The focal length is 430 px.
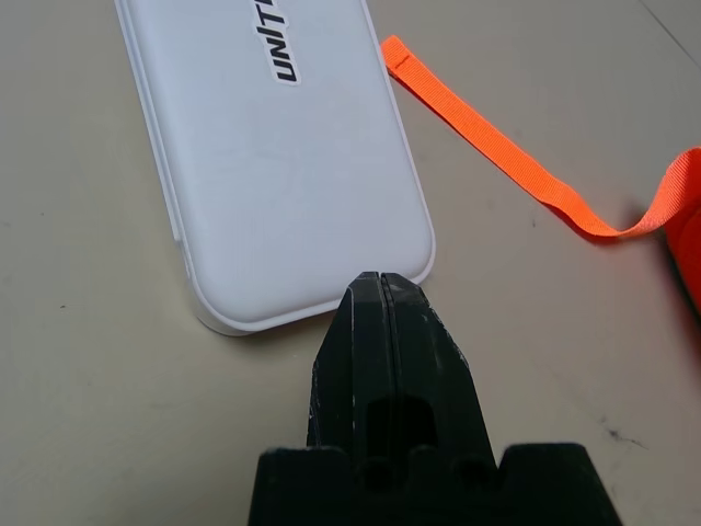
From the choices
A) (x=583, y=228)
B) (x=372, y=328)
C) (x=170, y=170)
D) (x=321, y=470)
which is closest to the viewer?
(x=321, y=470)

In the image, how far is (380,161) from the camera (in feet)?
0.51

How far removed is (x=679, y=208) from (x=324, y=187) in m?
0.20

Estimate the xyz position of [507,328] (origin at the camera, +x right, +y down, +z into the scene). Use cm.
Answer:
(6.8, 2.7, 17.9)

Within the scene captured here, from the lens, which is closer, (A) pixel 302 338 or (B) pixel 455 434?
(B) pixel 455 434

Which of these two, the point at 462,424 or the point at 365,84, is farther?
the point at 365,84

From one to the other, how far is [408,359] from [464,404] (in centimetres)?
1.4

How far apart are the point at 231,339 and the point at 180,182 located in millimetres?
49

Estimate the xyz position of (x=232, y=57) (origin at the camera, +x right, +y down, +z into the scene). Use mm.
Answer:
(-37, -67, 141)

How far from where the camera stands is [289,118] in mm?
144

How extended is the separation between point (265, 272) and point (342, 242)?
0.03 meters

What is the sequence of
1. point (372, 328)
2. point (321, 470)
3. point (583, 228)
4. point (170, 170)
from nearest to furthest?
1. point (321, 470)
2. point (372, 328)
3. point (170, 170)
4. point (583, 228)

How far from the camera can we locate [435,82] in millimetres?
237

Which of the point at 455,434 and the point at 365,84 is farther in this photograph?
the point at 365,84

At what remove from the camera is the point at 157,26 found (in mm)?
133

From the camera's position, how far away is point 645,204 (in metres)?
0.25

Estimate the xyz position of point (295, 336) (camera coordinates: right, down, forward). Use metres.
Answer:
(-0.015, 0.023, 0.135)

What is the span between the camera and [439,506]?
0.190 ft

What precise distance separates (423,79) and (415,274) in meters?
0.14

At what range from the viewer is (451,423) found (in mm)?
73

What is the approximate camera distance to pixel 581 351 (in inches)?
7.25

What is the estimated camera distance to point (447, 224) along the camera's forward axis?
0.19 meters
